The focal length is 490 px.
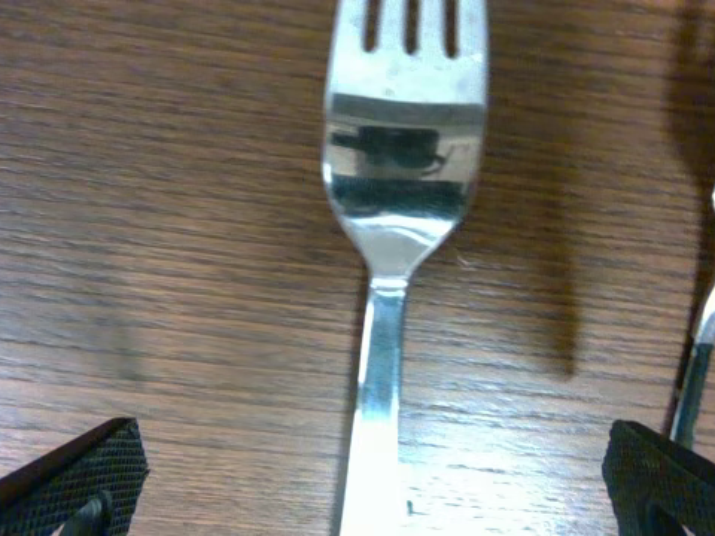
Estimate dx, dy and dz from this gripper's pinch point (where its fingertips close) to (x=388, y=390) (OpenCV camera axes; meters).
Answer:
(0.005, -0.008, 0.011)

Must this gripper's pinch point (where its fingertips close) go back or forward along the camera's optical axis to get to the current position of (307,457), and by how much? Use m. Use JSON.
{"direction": "forward", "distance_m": 0.019}

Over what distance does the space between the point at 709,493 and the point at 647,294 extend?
0.048 m

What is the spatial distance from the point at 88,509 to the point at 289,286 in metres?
0.052

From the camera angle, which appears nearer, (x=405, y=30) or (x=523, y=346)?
(x=405, y=30)

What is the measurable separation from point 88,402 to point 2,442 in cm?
2.4

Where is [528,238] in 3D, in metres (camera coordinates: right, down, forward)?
(0.036, -0.006, 0.100)

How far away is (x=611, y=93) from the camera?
0.304ft

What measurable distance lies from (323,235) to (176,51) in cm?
4.5

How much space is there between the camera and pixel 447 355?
4.20 inches

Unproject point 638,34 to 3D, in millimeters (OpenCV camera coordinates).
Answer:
(54, -44, 90)

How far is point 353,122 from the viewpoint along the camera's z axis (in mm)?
78

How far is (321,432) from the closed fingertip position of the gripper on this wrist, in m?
0.020

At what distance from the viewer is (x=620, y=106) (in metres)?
0.093

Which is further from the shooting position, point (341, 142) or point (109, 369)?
point (109, 369)

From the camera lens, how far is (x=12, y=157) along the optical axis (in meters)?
0.097

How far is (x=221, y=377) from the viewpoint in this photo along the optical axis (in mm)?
109

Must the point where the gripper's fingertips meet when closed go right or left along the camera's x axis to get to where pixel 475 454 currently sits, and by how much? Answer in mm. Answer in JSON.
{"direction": "right", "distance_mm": 26}

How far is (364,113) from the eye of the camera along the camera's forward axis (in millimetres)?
78

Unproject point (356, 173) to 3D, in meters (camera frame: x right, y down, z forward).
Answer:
(0.000, -0.016, 0.081)

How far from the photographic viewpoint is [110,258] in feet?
0.335

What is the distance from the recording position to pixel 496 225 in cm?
9.9

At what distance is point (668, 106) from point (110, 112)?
10.9 cm

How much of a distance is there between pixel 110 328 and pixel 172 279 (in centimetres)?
1.8

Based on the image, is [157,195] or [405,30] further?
[157,195]
